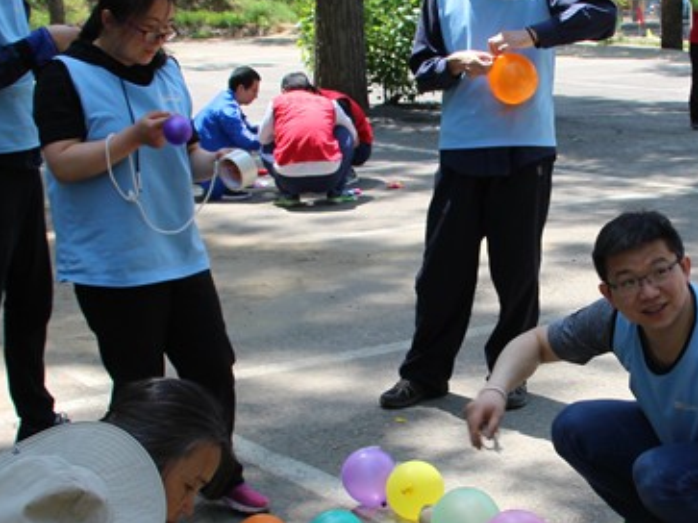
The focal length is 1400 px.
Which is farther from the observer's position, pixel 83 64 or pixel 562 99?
pixel 562 99

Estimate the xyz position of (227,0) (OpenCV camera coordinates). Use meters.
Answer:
(-3.27, -7.17, 39.76)

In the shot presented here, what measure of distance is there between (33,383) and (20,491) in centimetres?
271

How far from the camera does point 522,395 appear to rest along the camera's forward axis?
19.3 feet

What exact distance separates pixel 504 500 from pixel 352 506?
1.73 ft

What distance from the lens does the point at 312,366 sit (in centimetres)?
657

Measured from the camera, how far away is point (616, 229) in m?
3.57

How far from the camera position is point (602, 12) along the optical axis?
5664 mm

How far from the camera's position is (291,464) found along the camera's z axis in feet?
17.3

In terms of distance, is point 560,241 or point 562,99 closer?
point 560,241

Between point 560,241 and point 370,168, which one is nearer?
point 560,241

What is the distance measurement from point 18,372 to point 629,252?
252 cm

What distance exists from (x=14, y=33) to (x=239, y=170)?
96 centimetres

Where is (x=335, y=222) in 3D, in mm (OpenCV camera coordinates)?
(-88, -284, 10346)

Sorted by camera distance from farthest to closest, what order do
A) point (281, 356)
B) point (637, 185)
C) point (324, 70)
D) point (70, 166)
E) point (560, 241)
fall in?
point (324, 70) → point (637, 185) → point (560, 241) → point (281, 356) → point (70, 166)

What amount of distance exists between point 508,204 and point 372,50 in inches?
400

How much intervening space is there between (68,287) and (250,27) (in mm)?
30272

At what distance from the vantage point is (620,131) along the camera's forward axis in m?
15.1

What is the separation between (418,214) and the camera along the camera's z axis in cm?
1041

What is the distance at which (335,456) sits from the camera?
5.32 m

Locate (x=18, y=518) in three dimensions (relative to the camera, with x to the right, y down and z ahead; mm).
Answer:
(-558, 439, 2443)

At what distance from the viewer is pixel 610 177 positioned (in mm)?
11759

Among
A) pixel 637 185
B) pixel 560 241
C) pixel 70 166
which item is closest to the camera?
pixel 70 166
